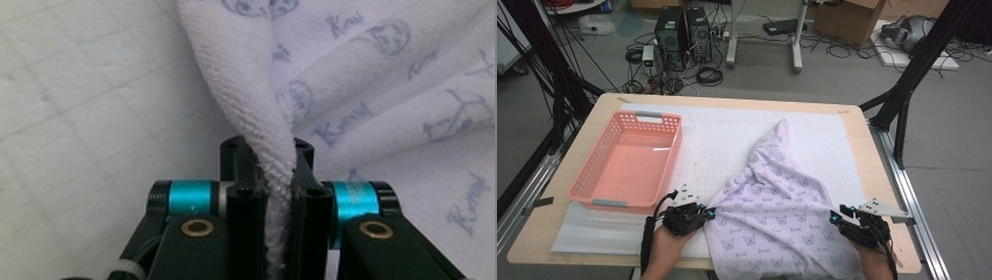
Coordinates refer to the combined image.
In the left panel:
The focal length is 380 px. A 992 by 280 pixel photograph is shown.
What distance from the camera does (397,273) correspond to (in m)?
0.062

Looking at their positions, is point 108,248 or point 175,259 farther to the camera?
point 108,248

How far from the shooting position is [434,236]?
113 mm

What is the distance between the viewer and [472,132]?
0.495 ft

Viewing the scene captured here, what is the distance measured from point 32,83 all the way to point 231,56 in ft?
0.228

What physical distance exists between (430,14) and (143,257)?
160 millimetres

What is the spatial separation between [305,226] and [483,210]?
81 mm

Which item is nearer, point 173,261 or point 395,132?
point 173,261

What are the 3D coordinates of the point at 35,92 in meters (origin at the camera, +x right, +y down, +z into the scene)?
(-0.070, -0.016, 0.122)

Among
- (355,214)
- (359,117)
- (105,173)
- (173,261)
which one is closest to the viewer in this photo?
(173,261)

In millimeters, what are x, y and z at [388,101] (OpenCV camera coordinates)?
(52, -14, 145)

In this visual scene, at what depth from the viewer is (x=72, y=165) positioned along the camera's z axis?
0.367 feet

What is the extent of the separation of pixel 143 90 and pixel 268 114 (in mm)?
58

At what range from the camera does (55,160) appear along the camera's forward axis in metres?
0.111

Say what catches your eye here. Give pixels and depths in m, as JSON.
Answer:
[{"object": "towel", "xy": [416, 71], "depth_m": 0.162}]

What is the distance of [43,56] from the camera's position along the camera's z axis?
0.131 meters

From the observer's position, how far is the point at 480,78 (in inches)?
6.62

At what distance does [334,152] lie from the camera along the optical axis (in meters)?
0.120
